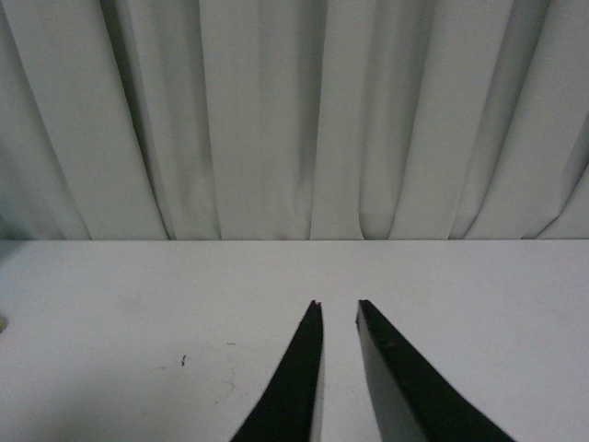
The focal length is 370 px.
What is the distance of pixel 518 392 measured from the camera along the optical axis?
370 millimetres

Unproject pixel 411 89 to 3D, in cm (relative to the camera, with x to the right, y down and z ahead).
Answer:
(15.1, -17.5, 47.0)

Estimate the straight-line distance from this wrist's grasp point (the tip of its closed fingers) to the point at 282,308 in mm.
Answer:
386

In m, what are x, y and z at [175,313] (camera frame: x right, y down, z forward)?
(-0.153, 0.113, 0.468)

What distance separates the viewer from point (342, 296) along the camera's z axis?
1.622ft

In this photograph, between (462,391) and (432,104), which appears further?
(432,104)

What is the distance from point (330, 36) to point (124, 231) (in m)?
0.432

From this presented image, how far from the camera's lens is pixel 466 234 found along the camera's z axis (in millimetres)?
604

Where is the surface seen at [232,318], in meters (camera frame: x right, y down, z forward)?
(-0.078, 0.116, 0.460)

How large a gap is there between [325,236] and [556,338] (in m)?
0.332

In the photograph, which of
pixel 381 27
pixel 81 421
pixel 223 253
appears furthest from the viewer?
pixel 223 253

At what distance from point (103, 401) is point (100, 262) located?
253 mm

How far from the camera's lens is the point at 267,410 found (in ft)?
0.205

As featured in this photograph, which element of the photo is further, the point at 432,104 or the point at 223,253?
the point at 223,253

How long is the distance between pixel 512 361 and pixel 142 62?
0.541 m

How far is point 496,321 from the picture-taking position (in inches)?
17.87

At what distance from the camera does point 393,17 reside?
42.0 centimetres

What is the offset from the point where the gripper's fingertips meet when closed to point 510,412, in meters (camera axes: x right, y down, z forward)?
(0.201, 0.159, 0.251)

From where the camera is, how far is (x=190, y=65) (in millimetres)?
448

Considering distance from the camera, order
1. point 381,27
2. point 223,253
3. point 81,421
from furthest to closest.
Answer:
point 223,253
point 381,27
point 81,421

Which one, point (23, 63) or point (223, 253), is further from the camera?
point (223, 253)

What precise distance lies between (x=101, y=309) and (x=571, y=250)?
2.305 feet

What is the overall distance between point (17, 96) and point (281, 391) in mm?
572

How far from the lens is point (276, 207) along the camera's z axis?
565 mm

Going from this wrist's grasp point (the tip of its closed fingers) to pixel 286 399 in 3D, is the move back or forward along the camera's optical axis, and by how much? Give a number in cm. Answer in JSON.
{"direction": "back", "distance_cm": 3.6}

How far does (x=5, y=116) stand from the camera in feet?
1.586

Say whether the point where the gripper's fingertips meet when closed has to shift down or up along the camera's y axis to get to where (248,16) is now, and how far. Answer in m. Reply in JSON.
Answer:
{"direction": "up", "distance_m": 0.254}
